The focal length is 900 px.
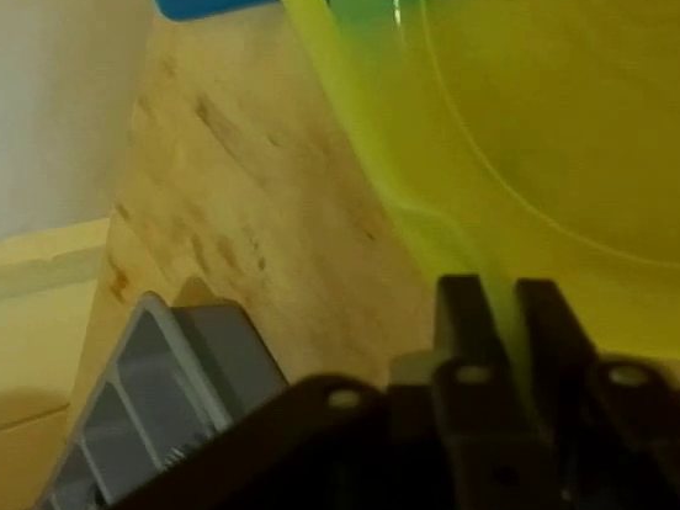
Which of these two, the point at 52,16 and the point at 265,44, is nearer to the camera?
the point at 265,44

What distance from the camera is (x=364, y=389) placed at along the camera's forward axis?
0.12m

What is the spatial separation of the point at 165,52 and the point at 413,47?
0.16 meters

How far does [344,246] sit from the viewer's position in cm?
32.8

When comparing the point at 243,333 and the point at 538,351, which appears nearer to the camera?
the point at 538,351

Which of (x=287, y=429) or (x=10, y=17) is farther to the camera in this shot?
(x=10, y=17)

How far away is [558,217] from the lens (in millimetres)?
250

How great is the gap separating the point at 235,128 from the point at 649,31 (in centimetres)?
18.7

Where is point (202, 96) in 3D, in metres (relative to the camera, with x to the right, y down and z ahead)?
(-0.058, -0.067, 0.380)

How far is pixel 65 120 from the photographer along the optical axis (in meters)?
2.04

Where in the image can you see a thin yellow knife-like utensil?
(343, 79)

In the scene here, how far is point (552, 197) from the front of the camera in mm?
250

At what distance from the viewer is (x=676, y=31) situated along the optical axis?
0.21 metres

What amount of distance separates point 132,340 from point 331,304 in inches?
3.64

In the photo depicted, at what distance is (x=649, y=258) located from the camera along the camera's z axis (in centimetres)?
23.1

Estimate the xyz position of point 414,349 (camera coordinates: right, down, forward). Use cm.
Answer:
(2.6, 3.2, 31.1)

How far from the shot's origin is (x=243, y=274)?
382 mm
